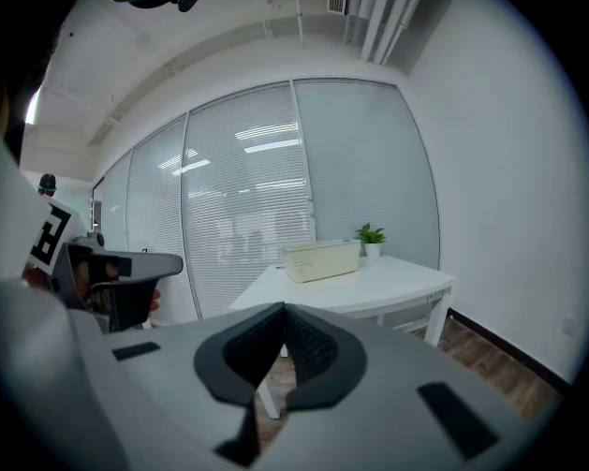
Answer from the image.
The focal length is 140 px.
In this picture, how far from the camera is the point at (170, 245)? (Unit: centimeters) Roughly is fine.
104 centimeters
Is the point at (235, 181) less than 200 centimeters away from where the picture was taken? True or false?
True
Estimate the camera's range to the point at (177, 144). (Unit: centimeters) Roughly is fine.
100 centimeters
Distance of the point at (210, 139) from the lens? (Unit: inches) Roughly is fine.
39 inches
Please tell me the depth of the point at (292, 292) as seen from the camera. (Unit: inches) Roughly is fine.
19 inches
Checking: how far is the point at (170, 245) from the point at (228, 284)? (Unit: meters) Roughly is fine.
0.68 meters
